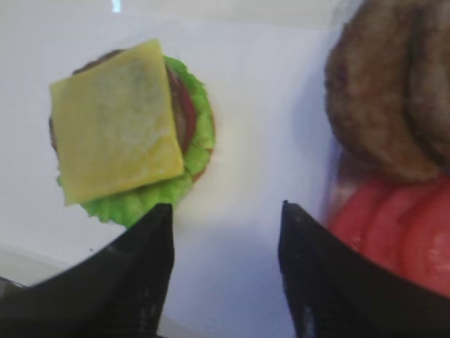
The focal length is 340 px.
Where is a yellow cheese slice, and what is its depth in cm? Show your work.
Location: (113, 115)
Opposite edges: (100, 64), (126, 189)
Apparent span = sqrt((126 - 100)**2 + (189 - 64)**2) = 128 px
Actual span ~ 7.9 cm
Distance from the camera = focal length * actual span / apparent span = 340 * 7.9 / 128 = 21.0 cm
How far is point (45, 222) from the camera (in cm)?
27.2
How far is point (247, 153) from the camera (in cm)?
22.3
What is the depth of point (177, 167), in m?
0.188
